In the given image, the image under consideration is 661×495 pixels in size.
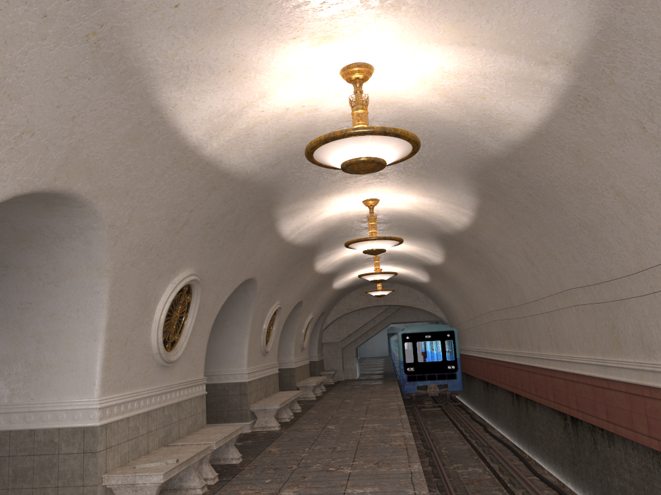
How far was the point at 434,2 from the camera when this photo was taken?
4.05m

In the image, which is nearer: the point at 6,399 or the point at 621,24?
the point at 621,24

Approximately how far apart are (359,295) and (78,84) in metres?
20.8

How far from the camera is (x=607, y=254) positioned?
633cm

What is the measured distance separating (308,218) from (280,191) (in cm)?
204

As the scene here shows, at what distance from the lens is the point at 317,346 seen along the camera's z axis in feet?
76.6

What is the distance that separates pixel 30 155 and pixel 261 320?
8771mm

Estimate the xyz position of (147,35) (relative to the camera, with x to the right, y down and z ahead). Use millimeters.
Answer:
(-1181, -1369, 3694)

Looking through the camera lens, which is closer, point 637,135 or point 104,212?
point 637,135

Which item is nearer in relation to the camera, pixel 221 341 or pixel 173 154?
pixel 173 154

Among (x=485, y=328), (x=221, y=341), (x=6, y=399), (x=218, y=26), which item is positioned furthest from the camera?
(x=485, y=328)

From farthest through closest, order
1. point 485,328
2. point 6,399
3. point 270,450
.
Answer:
point 485,328
point 270,450
point 6,399

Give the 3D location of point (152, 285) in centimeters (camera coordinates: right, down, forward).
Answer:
(-198, 42, 639)

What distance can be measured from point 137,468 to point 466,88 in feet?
15.9

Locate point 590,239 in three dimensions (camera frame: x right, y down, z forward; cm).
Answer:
(296, -9, 652)

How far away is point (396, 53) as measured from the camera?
15.8 ft

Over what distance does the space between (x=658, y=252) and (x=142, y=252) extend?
4.98m

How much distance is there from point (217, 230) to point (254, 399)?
5.62 meters

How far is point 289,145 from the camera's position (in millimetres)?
6495

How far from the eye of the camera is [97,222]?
490 cm

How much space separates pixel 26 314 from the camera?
5592 mm

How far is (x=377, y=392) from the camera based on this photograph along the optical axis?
60.4ft

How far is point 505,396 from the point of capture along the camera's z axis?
14.5 metres
